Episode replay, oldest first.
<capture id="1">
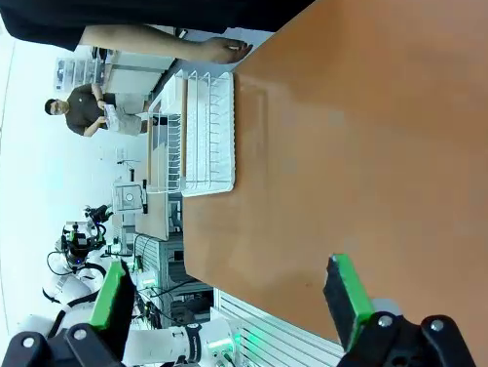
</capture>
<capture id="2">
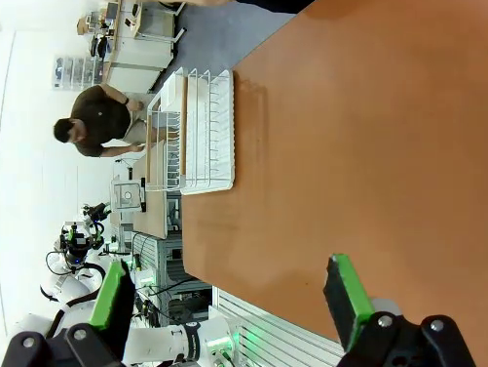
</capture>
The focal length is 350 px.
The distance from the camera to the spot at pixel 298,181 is 65 cm.
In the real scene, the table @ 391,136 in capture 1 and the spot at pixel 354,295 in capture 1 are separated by 39 cm, point to point.
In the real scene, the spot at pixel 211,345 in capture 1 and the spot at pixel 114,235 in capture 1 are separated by 336 cm, point to point.
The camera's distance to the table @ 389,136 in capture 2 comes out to 45 cm.
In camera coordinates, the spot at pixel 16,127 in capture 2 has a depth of 464 cm.
